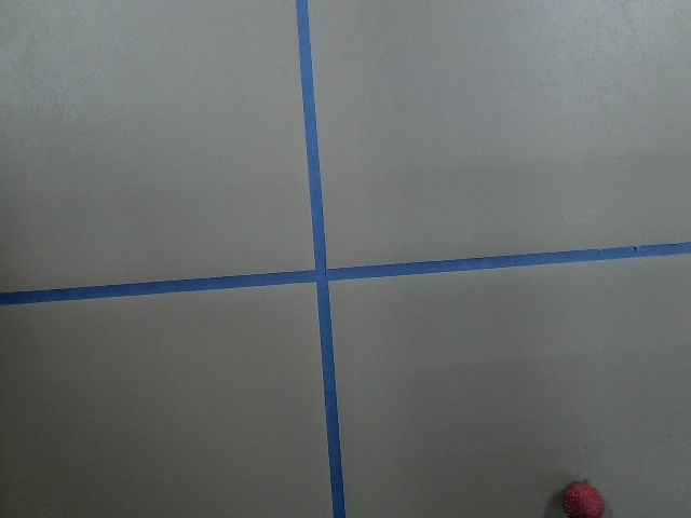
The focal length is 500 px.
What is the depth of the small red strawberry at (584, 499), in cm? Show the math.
Real size: about 2.8 cm
Edges: (563, 499), (601, 499)
Apparent size = 601 - 563 = 38 px
Depth = focal length * real size / apparent size = 500 * 2.8 / 38 = 36.8 cm
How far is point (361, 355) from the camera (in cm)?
41.7
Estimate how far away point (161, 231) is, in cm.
42.0
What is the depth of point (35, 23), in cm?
42.7
